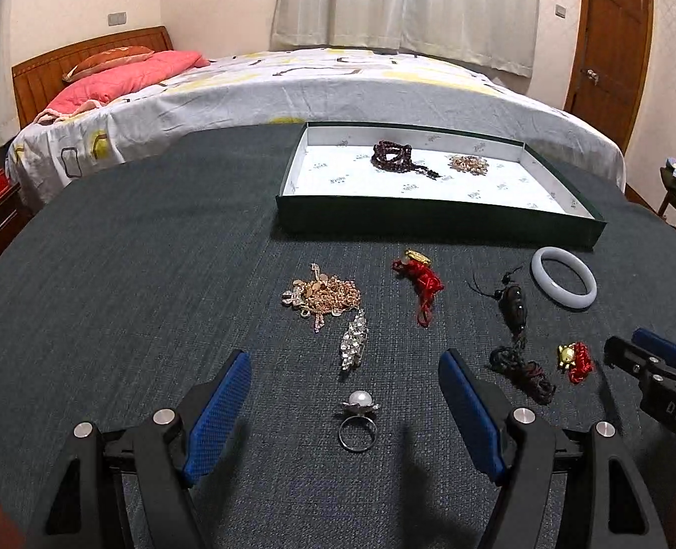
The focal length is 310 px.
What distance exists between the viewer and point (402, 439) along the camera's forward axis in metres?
0.13

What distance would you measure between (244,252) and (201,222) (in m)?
0.07

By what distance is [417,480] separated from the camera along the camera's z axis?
4.58 inches

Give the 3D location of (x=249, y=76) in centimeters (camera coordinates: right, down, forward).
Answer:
(-21.7, -47.8, 61.2)

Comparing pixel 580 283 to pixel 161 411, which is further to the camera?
pixel 580 283

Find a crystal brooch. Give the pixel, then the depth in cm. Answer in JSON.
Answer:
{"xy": [354, 341], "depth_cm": 16.7}

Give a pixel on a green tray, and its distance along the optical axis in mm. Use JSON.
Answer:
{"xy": [445, 231], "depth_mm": 240}

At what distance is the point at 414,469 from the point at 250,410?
8.6 centimetres

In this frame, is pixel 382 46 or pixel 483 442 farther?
pixel 382 46

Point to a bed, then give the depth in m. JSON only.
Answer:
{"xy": [345, 84], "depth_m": 0.517}

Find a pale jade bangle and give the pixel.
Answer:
(565,278)

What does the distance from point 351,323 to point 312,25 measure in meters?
1.96

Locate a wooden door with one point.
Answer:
(614, 39)

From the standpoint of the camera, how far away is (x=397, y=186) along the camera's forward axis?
11.97 inches

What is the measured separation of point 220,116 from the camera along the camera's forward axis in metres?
0.56

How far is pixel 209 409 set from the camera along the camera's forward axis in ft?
0.25

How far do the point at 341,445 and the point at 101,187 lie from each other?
0.45m

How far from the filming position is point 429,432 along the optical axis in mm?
134

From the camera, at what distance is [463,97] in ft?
1.63

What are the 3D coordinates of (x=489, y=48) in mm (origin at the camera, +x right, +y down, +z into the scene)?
(905, -1373, 1308)

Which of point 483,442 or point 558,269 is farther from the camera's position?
point 558,269

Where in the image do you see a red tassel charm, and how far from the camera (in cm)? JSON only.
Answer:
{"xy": [423, 278], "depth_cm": 19.8}

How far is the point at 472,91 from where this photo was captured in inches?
19.25
